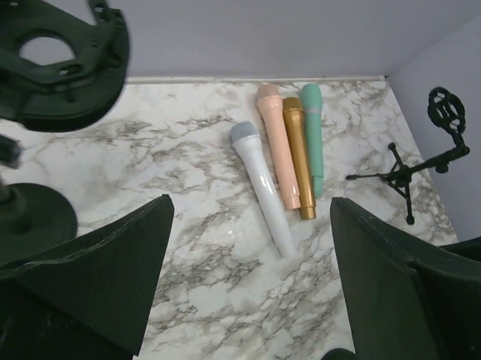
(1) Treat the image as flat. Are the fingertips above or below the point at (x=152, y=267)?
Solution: Above
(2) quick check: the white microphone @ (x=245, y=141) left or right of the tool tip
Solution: Left
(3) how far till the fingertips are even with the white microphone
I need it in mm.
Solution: Approx. 292 mm
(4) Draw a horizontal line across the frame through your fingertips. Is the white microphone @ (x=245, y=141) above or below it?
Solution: Above
